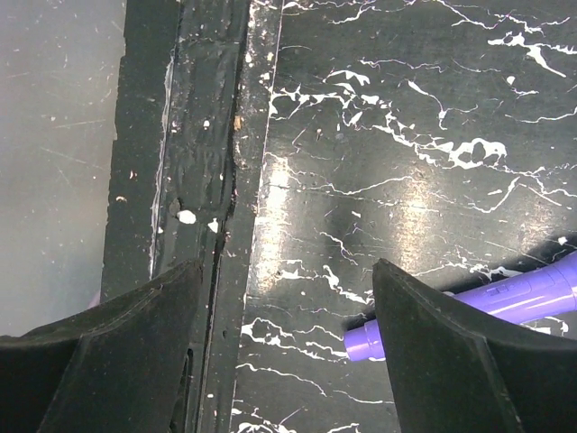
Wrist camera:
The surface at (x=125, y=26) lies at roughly 0.339 m from the camera.
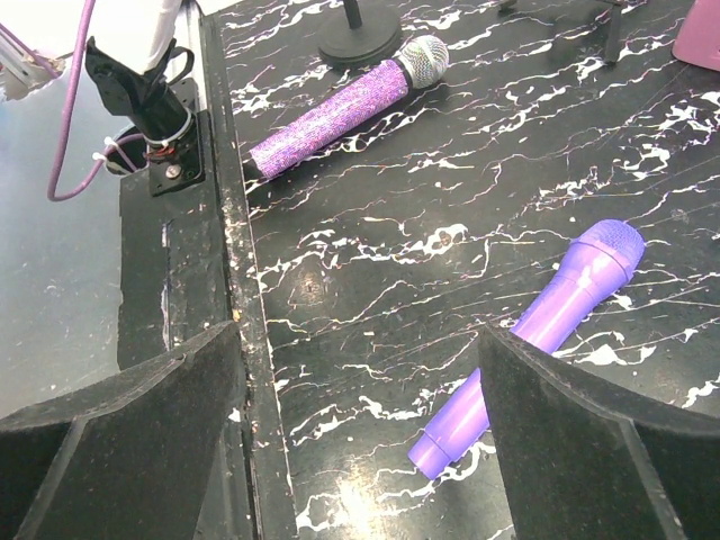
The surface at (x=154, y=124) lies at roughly 0.517 m from the camera.
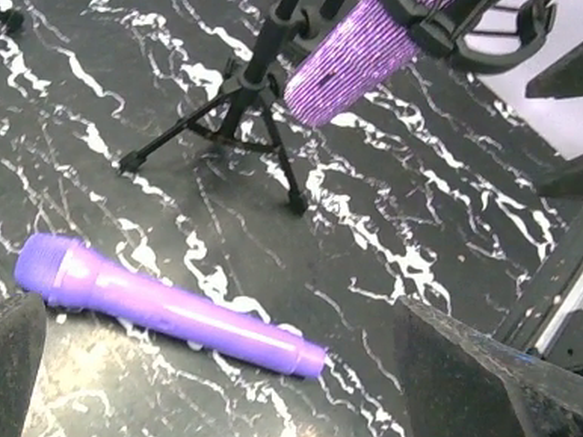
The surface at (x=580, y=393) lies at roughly 0.089 m from the camera.
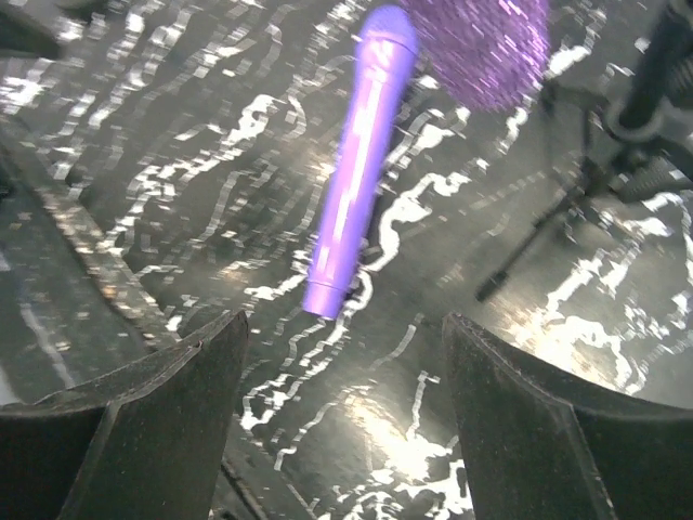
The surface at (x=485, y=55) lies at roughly 0.125 m from the camera.
